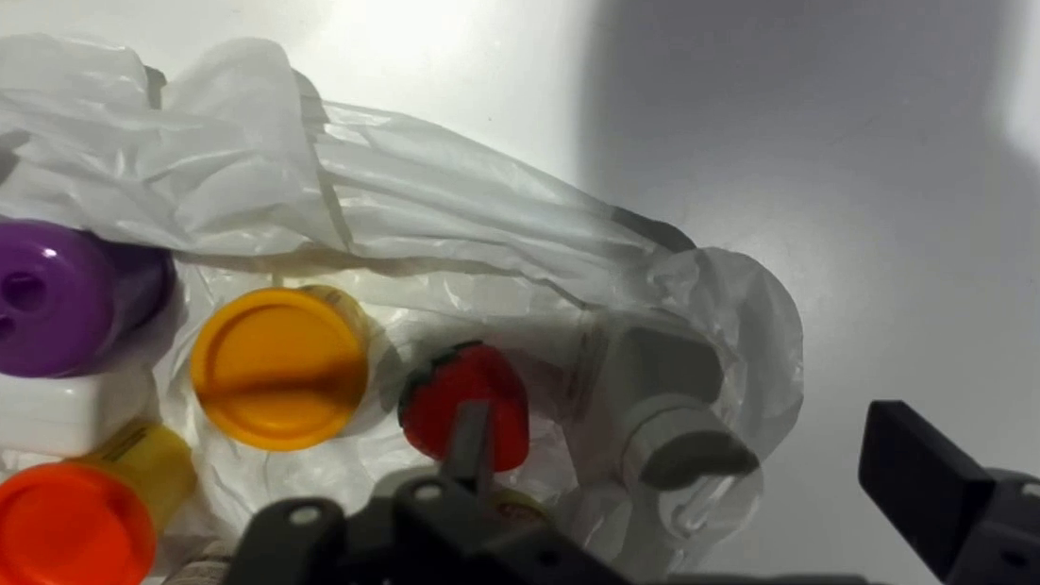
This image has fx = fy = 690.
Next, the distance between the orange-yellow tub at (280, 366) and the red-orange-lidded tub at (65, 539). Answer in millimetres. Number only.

89

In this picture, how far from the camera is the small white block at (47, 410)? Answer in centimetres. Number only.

21.3

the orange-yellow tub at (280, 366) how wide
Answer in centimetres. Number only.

5.2

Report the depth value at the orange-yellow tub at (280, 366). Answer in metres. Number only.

0.212

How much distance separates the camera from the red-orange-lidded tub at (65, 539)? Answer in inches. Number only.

8.6

